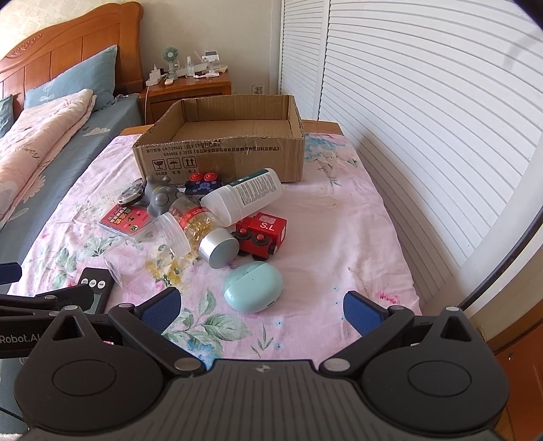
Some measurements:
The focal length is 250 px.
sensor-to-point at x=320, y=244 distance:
298 mm
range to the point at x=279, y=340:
217 mm
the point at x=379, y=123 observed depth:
523 mm
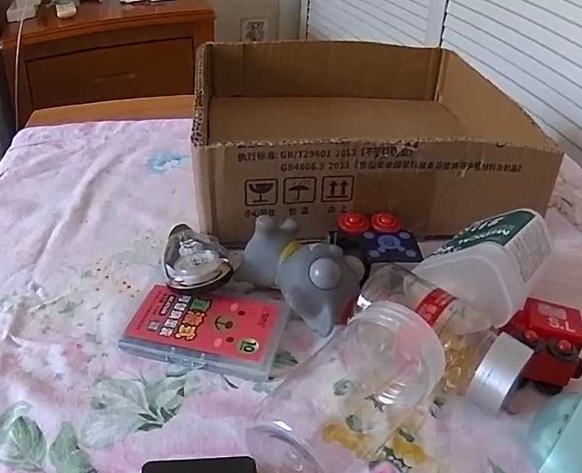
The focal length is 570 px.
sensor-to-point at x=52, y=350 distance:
299 mm
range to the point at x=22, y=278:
345 mm
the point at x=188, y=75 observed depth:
1279 mm
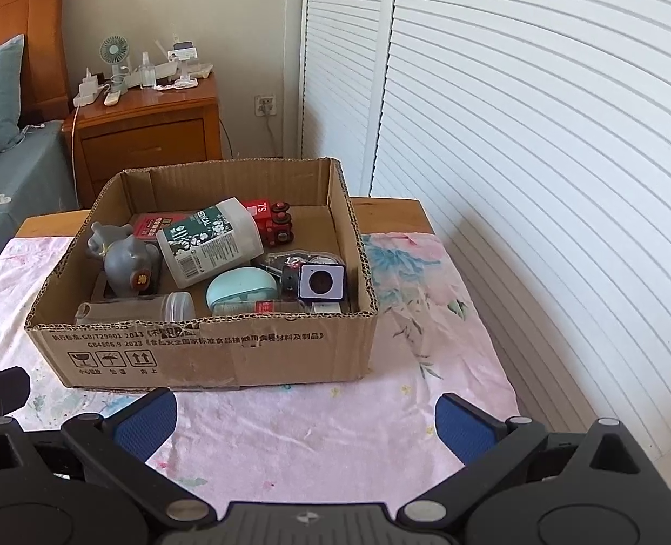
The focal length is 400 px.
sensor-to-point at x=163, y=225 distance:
406 mm
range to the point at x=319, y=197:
472 mm
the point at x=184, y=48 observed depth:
1051 mm
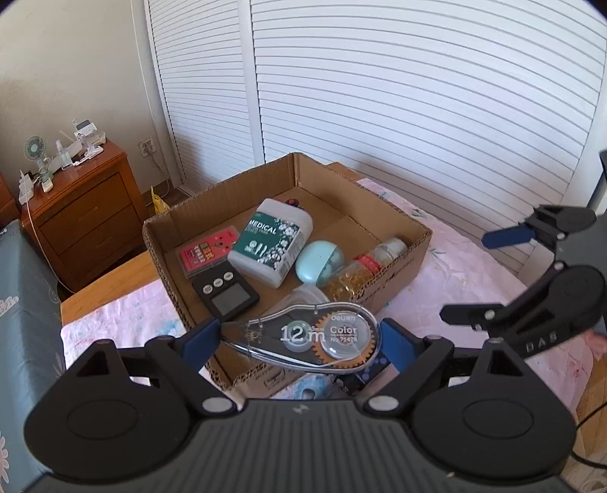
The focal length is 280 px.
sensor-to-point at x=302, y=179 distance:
441 mm
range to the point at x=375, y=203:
331 mm
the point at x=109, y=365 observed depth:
68 mm
